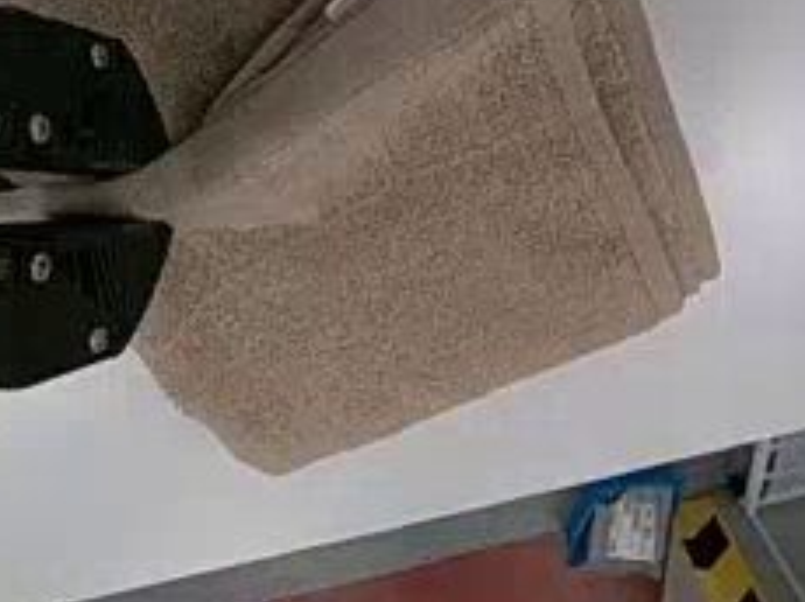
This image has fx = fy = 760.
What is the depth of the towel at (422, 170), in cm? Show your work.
Actual size ≈ 17.4 cm
Edge pixels: (142, 351), (645, 27)
Size in the image = sqrt((645 - 142)^2 + (351 - 27)^2) = 598 px
Distance from the camera = focal length * actual size / size in the image = 760 * 17.4 / 598 = 22.1 cm
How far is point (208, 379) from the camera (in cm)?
24.2
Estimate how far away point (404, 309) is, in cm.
24.2
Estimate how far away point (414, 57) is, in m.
0.188
